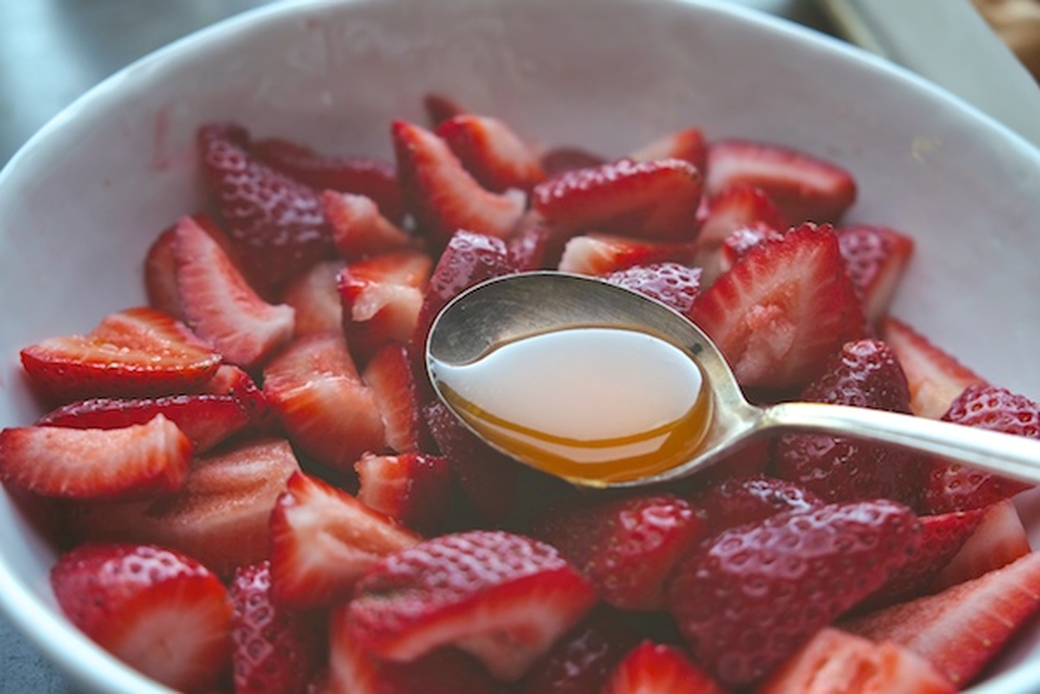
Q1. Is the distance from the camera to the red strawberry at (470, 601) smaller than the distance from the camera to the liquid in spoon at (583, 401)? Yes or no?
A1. yes

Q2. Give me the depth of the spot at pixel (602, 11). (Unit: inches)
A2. 14.2 in

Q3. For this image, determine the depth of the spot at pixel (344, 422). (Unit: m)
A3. 0.289 m

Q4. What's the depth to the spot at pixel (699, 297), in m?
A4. 0.299 m

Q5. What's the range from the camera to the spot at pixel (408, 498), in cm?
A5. 27.2 cm

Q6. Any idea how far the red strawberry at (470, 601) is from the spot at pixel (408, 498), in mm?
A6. 35 mm

